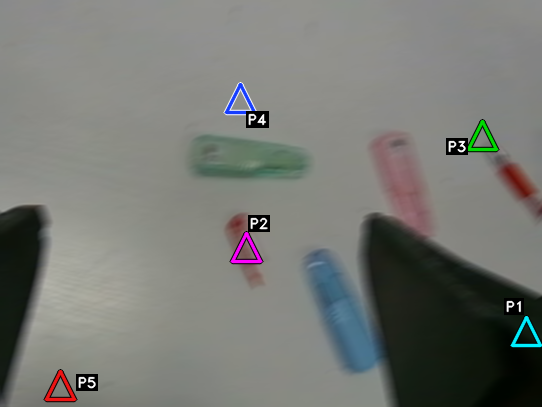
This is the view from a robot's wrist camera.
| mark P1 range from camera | 7.9 centimetres |
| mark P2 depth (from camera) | 40.9 centimetres |
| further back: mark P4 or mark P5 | mark P4 |
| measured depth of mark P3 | 49.4 centimetres |
